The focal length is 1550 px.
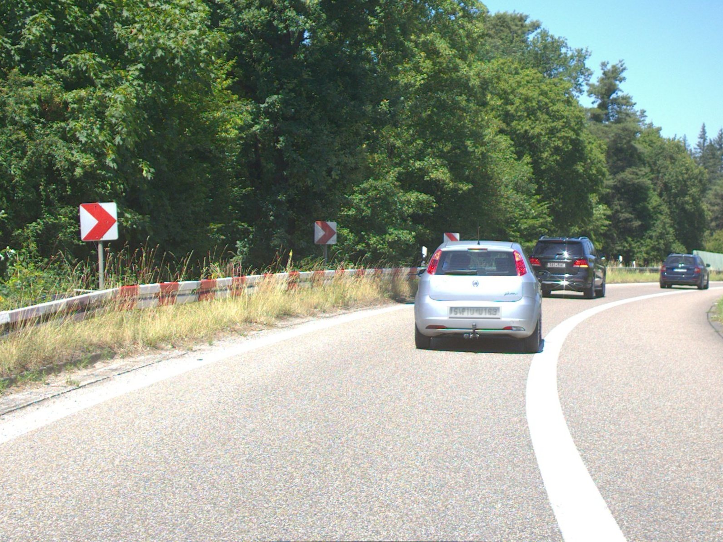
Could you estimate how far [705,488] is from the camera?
9362 millimetres

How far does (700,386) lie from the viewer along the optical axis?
630 inches

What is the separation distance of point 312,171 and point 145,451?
2659 centimetres

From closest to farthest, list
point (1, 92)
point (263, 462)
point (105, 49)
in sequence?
point (263, 462) < point (1, 92) < point (105, 49)

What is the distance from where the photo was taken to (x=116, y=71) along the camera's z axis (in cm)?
2592

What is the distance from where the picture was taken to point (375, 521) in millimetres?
8004

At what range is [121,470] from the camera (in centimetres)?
943

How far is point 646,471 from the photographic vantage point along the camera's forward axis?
33.0 feet

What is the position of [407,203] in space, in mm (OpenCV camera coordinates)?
(1669, -2401, 55770)

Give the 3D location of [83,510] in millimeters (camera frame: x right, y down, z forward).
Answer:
(-1446, 1236, 8055)

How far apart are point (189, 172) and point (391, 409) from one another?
674 inches

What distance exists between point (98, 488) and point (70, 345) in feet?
23.6

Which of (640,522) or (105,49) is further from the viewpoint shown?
(105,49)

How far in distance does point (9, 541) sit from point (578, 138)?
72300 millimetres

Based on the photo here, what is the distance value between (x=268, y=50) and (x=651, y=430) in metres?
22.0

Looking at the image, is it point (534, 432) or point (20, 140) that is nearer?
point (534, 432)

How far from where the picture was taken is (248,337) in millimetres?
20913

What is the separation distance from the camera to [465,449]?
10766 mm

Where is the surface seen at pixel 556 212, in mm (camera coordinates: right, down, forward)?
(9437, -2824, 74825)

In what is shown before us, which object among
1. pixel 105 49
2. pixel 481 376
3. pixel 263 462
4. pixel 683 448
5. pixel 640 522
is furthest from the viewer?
pixel 105 49

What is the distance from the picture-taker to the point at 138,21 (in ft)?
89.0

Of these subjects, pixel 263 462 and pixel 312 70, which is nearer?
pixel 263 462

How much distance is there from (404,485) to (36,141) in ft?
53.3
